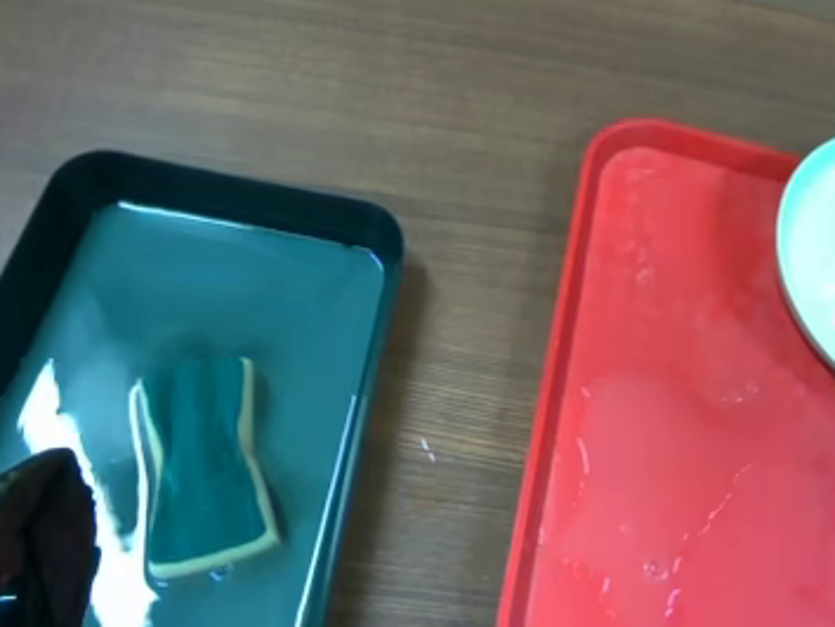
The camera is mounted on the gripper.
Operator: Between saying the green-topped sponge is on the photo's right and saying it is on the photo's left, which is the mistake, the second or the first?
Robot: the first
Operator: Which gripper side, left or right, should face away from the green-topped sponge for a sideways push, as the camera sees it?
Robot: right
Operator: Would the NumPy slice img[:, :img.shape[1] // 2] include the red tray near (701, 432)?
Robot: no
